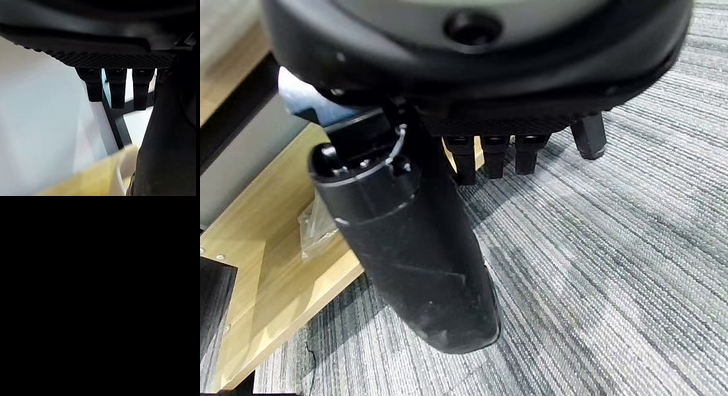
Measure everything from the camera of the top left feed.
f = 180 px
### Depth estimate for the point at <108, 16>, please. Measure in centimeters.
4.9 cm

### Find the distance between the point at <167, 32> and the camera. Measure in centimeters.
5.0 cm

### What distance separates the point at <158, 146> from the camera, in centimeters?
6.5 cm

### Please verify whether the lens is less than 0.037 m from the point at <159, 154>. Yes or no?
no

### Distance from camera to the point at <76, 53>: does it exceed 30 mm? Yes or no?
yes

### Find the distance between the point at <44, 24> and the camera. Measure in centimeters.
5.6 cm

